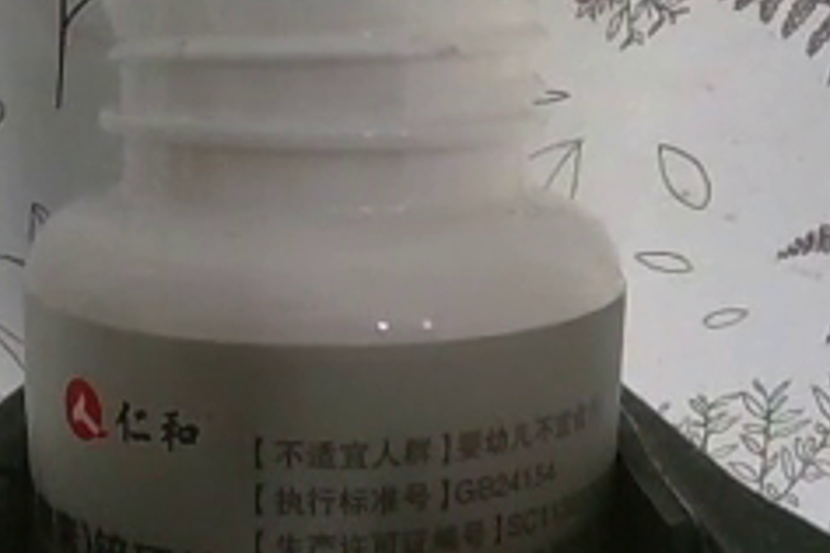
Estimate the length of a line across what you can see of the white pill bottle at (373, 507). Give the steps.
Physical span ≈ 4.5 cm
Endpoints: (36, 507), (604, 507)
Span in pixels = 604 - 36 = 568 px
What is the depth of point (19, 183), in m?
0.161
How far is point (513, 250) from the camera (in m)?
0.101
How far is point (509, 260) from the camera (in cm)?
10.0
